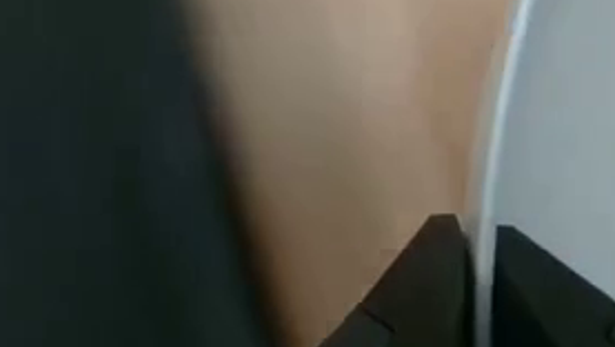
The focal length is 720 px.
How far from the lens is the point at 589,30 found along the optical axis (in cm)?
11.4

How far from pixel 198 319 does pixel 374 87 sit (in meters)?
0.07

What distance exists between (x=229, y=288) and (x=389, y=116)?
0.199 feet

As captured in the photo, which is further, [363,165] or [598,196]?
[363,165]

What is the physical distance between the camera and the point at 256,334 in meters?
0.19

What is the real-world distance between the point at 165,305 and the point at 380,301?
126 millimetres

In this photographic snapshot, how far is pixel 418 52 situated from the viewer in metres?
0.19

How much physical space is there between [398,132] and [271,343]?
6.4 cm

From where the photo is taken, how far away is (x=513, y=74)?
0.361ft

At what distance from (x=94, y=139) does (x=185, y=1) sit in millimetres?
43

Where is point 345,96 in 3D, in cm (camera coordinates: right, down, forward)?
(1.0, -2.0, 19.1)

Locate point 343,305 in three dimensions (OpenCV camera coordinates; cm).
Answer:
(1.0, 3.5, 19.4)

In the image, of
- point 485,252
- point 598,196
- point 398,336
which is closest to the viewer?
point 398,336

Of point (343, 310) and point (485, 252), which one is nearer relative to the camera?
point (485, 252)

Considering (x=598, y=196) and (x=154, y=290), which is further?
(x=154, y=290)

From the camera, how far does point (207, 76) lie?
179 mm

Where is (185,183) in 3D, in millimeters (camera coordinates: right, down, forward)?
(-31, 2, 191)

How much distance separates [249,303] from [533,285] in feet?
0.40

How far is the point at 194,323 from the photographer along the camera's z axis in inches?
7.63

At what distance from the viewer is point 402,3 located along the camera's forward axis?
0.621ft

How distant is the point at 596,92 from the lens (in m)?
0.12

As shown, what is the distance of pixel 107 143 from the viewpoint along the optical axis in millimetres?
192

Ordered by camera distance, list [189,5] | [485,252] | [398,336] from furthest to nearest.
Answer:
1. [189,5]
2. [485,252]
3. [398,336]
